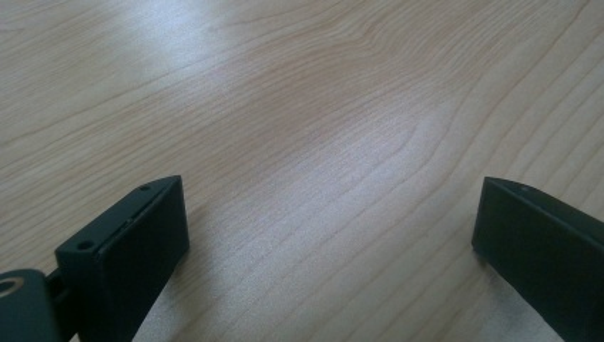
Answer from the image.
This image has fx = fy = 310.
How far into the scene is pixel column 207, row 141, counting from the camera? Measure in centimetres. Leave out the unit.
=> 11.4
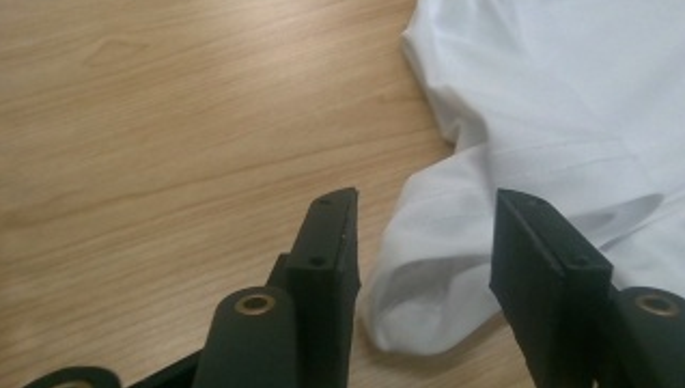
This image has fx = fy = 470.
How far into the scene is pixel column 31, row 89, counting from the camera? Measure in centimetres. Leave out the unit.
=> 16.6
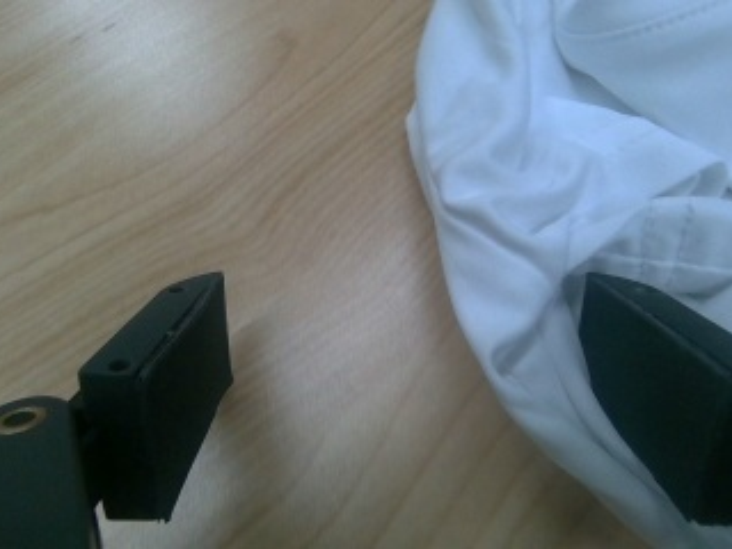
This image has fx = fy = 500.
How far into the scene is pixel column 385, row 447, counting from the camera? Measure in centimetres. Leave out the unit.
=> 10.0
